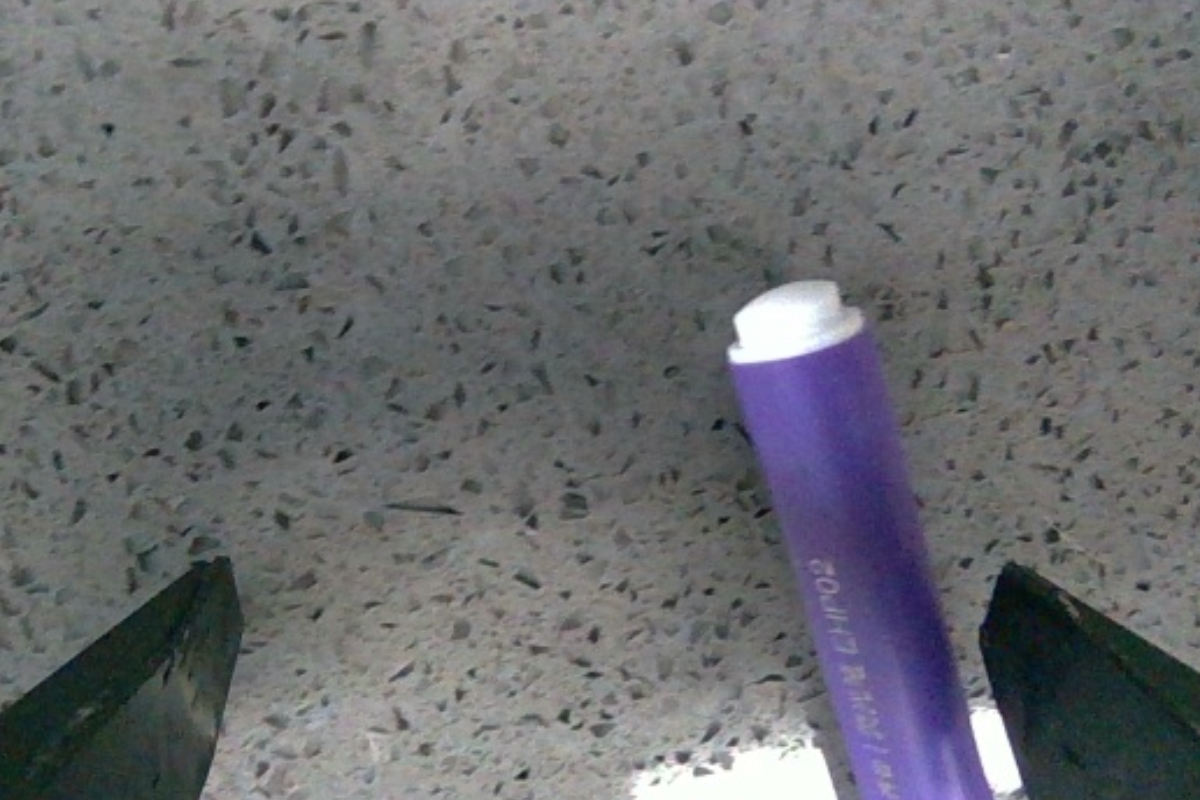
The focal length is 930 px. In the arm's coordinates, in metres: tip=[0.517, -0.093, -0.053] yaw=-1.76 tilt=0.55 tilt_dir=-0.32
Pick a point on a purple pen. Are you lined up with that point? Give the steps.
Purple pen: pixel (808, 375)
Going straight down, the gripper lands at: (587, 587)
Offset right in the picture ~ 0.020 m
Offset up in the picture ~ 0.025 m
Picture right, in the arm's axes = (cos(yaw), sin(yaw)) = (cos(-1.76), sin(-1.76)) = (-0.188, -0.982)
Picture up, in the arm's axes = (-sin(yaw), cos(yaw)) = (0.982, -0.188)
Move = offset right * picture right + offset up * picture up = 0.020 * (-0.188, -0.982) + 0.025 * (0.982, -0.188) = (0.021, -0.024) m
New position = tip + move = (0.517, -0.093) + (0.021, -0.024) = (0.538, -0.117) m
Distance to move = sqrt(0.021**2 + (-0.024)**2) = 0.032 m
Lined up (within 0.02 m)? 0.032 >= 0.02, so no
